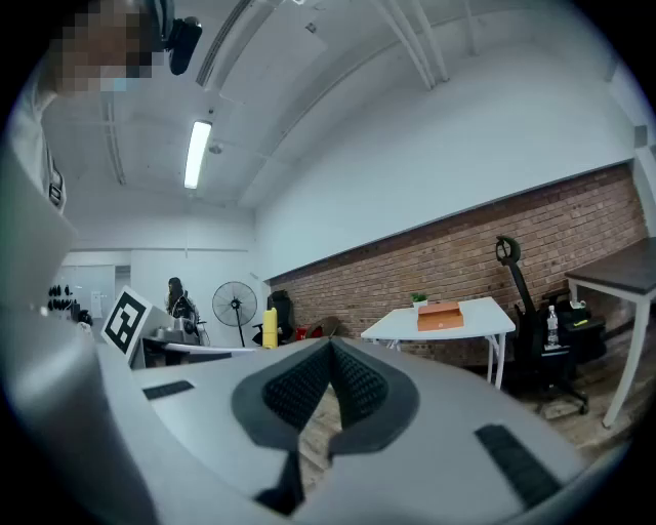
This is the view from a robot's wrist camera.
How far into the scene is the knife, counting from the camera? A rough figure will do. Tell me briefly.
I don't see any knife in this image.
